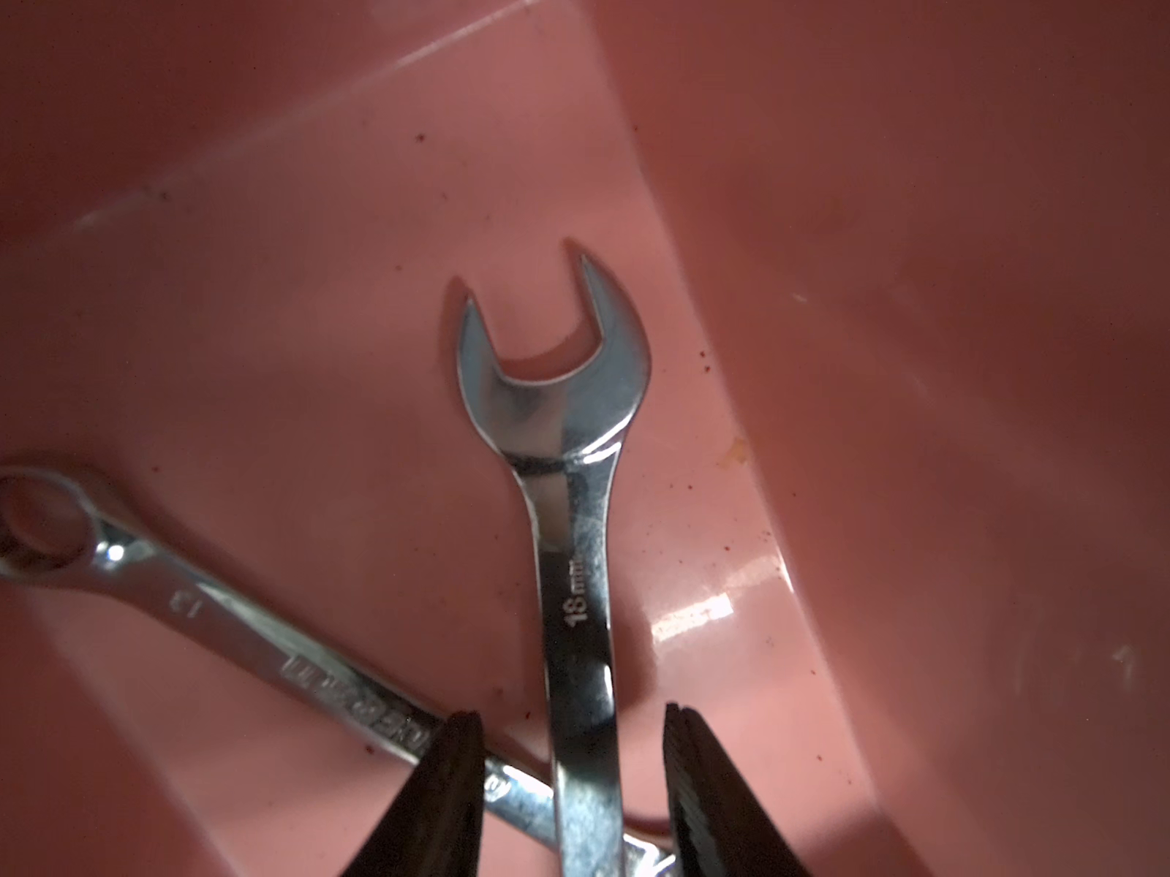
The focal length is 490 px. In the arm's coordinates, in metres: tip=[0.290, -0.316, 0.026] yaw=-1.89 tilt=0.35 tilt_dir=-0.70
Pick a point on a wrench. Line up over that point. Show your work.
Wrench: at (553, 424)
Going straight down, the gripper lands at: (575, 715)
Offset right in the picture ≈ -0.004 m
Offset up in the picture ≈ 0.056 m
Picture right, in the arm's axes = (cos(yaw), sin(yaw)) = (cos(-1.89), sin(-1.89)) = (-0.314, -0.949)
Picture up, in the arm's axes = (-sin(yaw), cos(yaw)) = (0.949, -0.314)
Move = offset right · picture right + offset up · picture up = -0.004 · (-0.314, -0.949) + 0.056 · (0.949, -0.314) = (0.054, -0.014) m
Target = tip + move = (0.290, -0.316) + (0.054, -0.014) = (0.344, -0.330) m
Distance to move = √(0.054² + (-0.014)²) = 0.056 m
Lined up already (within 0.02 m)? 0.056 ≥ 0.02, so no
